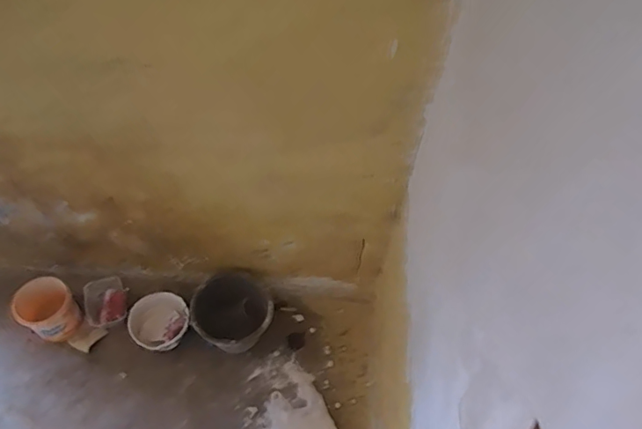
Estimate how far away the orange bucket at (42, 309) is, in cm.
159.9
